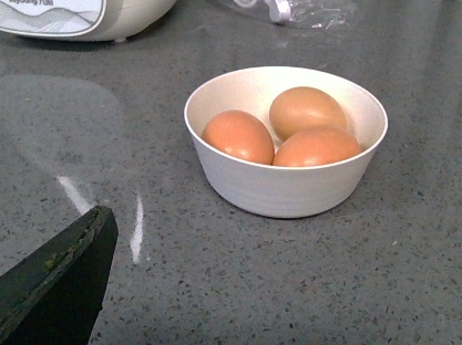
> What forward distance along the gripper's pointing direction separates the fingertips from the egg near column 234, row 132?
13.8 centimetres
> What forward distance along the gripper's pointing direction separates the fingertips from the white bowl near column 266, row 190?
10.4 centimetres
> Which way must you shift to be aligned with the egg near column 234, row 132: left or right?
left
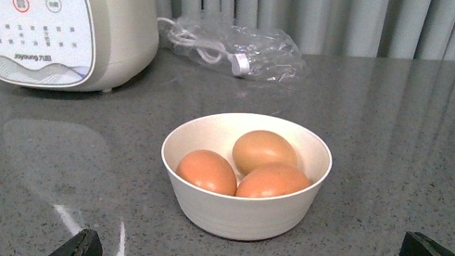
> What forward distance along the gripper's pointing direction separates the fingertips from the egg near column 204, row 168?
13.7 centimetres
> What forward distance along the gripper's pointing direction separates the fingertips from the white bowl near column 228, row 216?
10.3 centimetres
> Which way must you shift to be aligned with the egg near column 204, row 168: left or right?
left
